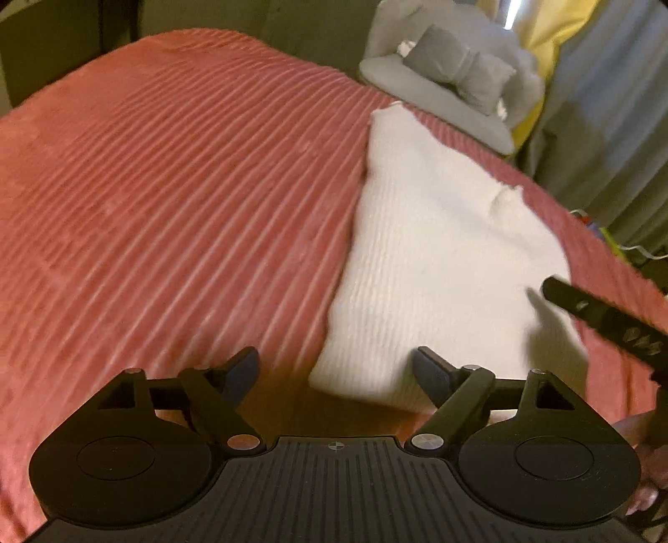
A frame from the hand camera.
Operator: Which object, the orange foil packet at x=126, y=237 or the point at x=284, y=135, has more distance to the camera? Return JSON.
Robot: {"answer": null}
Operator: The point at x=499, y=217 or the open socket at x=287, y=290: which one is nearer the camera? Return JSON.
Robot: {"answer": null}
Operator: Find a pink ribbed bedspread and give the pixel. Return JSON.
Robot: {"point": [167, 188]}
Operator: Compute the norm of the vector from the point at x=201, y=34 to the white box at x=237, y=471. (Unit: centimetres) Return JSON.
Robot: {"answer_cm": null}
